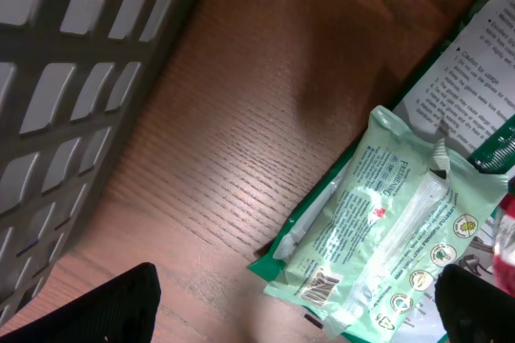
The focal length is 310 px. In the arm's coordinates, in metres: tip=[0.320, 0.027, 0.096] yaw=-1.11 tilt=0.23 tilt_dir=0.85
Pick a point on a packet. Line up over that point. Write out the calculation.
Packet: at (412, 203)
Where the gripper would land: (308, 183)
Offset right in the picture ≈ 0.055 m
Offset up in the picture ≈ 0.001 m
Picture right, in the arm's axes = (cos(yaw), sin(yaw)) = (cos(-1.11), sin(-1.11)) = (0.445, -0.896)
Picture up, in the arm's axes = (-sin(yaw), cos(yaw)) = (0.896, 0.445)
Move = offset right × picture right + offset up × picture up = 0.055 × (0.445, -0.896) + 0.001 × (0.896, 0.445) = (0.025, -0.049) m
Goal = tip + move = (0.320, 0.027) + (0.025, -0.049) = (0.345, -0.022) m
Length of the move = √(0.025² + (-0.049)²) = 0.055 m
Already lined up (within 0.02 m)? 0.055 ≥ 0.02, so no
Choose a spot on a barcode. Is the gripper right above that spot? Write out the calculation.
Barcode: at (317, 293)
Where the gripper would land: (308, 183)
Offset right in the picture ≈ 0.008 m
Offset up in the picture ≈ -0.058 m
Picture right, in the arm's axes = (cos(yaw), sin(yaw)) = (cos(-1.11), sin(-1.11)) = (0.445, -0.896)
Picture up, in the arm's axes = (-sin(yaw), cos(yaw)) = (0.896, 0.445)
Move = offset right × picture right + offset up × picture up = 0.008 × (0.445, -0.896) + (-0.058) × (0.896, 0.445) = (-0.048, -0.033) m
Goal = tip + move = (0.320, 0.027) + (-0.048, -0.033) = (0.272, -0.006) m
Length of the move = √((-0.048)² + (-0.033)²) = 0.058 m
Lined up (within 0.02 m)? 0.058 ≥ 0.02, so no
